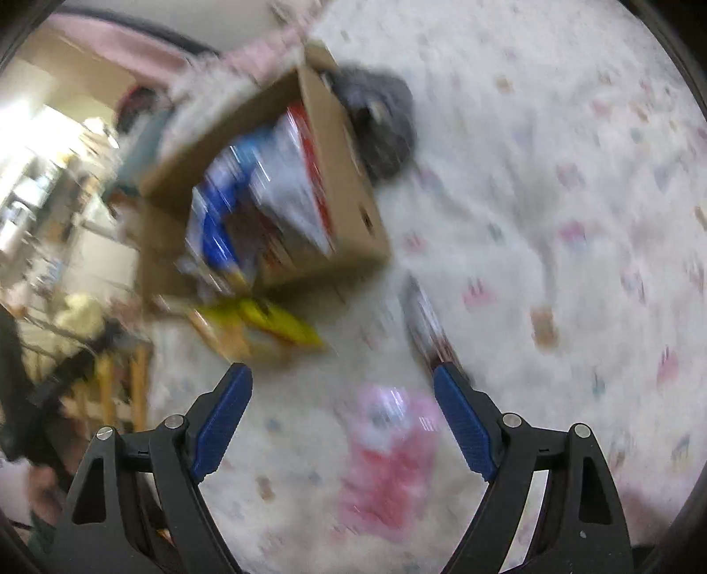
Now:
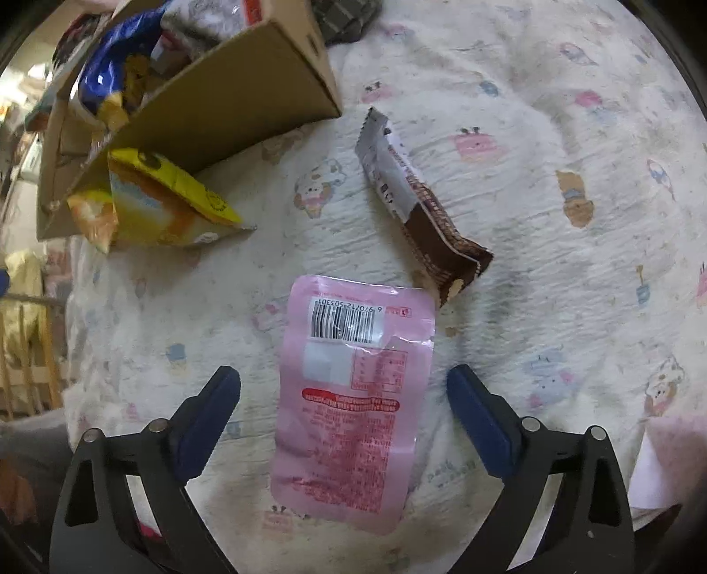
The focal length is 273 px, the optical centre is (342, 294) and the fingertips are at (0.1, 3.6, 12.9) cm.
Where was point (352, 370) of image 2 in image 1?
[392, 441]
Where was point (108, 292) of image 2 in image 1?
[207, 371]
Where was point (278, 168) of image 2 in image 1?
[348, 307]
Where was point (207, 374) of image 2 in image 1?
[299, 442]
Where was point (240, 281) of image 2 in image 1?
[323, 383]
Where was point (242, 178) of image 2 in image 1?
[321, 309]
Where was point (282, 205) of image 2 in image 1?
[352, 336]
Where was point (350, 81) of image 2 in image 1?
[395, 231]
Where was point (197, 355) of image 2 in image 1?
[292, 430]
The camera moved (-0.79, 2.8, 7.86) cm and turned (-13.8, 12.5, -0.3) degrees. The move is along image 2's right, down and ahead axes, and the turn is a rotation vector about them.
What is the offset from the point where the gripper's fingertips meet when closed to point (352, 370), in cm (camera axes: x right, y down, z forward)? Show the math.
Match in image 1: (392, 441)
Lens distortion: too large to triangulate
Depth ≈ 9.6 cm
Right of the camera = (x − centre x) × depth / focal length = (352 − 342) × 9.6 / 273 = 0.4 cm
Down from the camera = (y − centre y) × depth / focal length = (370 − 294) × 9.6 / 273 = 2.7 cm
From the fingertips = (right, down, depth) − fingertips = (0.4, 2.7, 9.6) − (0.1, 3.6, 12.9) = (0.3, -0.9, -3.3) cm
Between the fingers? maybe
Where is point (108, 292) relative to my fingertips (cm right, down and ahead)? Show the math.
Match in image 1: (207, 371)
Lens distortion: too large to triangulate
Depth ≈ 18.8 cm
Right of the camera ≈ -22.2 cm
Down from the camera ≈ -0.2 cm
From the fingertips = (right, down, depth) − fingertips = (-22.2, -0.2, 18.8) − (0.1, 3.6, 12.9) = (-22.3, -3.8, 5.9) cm
Between the fingers? no
